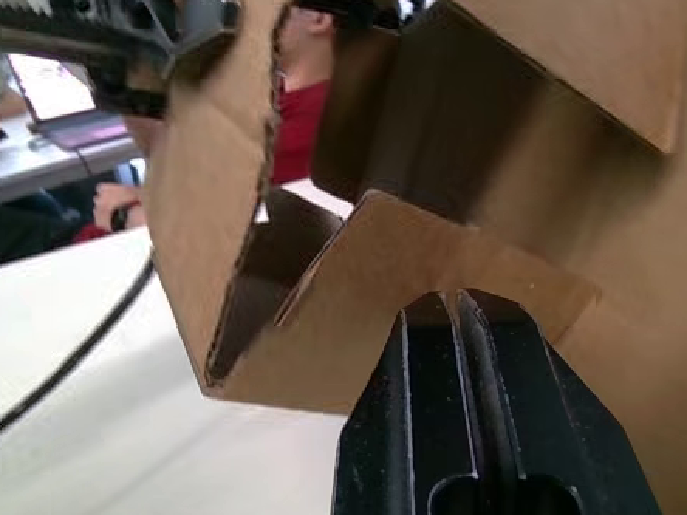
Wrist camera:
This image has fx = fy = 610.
- larger camera distance the surface at x=584, y=228 or the surface at x=528, y=339: the surface at x=584, y=228
- distant one of the surface at x=330, y=10, the surface at x=317, y=334: the surface at x=330, y=10
- camera depth of the surface at x=386, y=237: 9.7 cm
- depth reading for the surface at x=598, y=245: 11.2 cm
- lens-to-surface at x=339, y=98 distance: 20.3 cm
